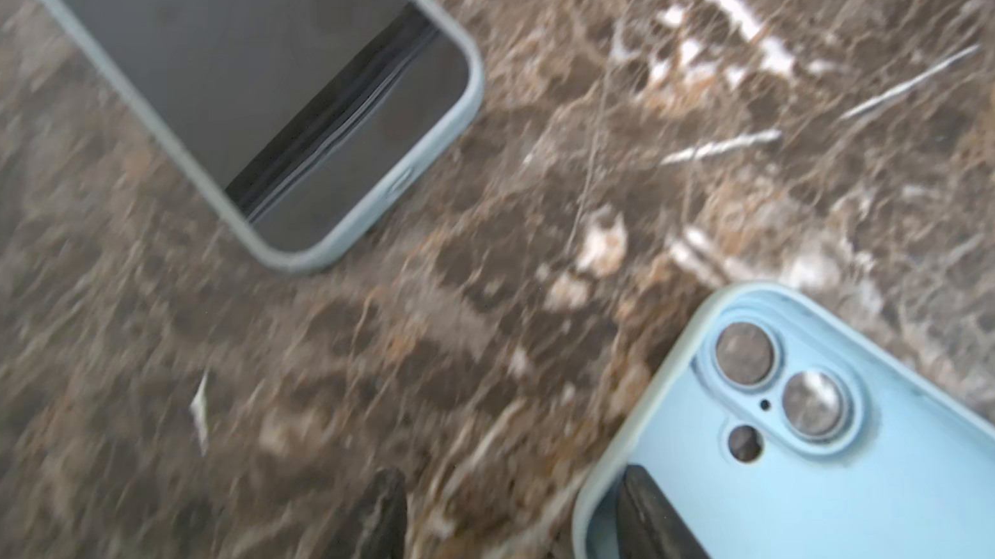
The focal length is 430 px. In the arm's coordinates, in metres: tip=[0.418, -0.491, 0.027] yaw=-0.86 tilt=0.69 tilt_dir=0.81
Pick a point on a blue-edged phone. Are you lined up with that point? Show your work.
Blue-edged phone: at (286, 62)
Spot straight below the gripper: (508, 485)
Offset right in the image ≈ -0.058 m
Offset up in the image ≈ 0.101 m
Image right, in the arm's axes = (cos(yaw), sin(yaw)) = (cos(-0.86), sin(-0.86)) = (0.652, -0.758)
Image up, in the arm's axes = (-sin(yaw), cos(yaw)) = (0.758, 0.652)
Move = offset right * image right + offset up * image up = -0.058 * (0.652, -0.758) + 0.101 * (0.758, 0.652) = (0.039, 0.110) m
Target = tip + move = (0.418, -0.491) + (0.039, 0.110) = (0.457, -0.381) m
Distance to move = sqrt(0.039^2 + 0.110^2) = 0.117 m
Lined up (within 0.02 m)? 0.117 >= 0.02, so no
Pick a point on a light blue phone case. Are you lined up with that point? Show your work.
Light blue phone case: at (905, 526)
Spot straight below the gripper: (508, 485)
Offset right in the image ≈ 0.087 m
Offset up in the image ≈ -0.006 m
Image right, in the arm's axes = (cos(yaw), sin(yaw)) = (cos(-0.86), sin(-0.86)) = (0.652, -0.758)
Image up, in the arm's axes = (-sin(yaw), cos(yaw)) = (0.758, 0.652)
Move = offset right * image right + offset up * image up = 0.087 * (0.652, -0.758) + (-0.006) * (0.758, 0.652) = (0.052, -0.070) m
Target = tip + move = (0.418, -0.491) + (0.052, -0.070) = (0.470, -0.561) m
Distance to move = sqrt(0.052^2 + (-0.070)^2) = 0.087 m
Lined up (within 0.02 m)? 0.087 >= 0.02, so no
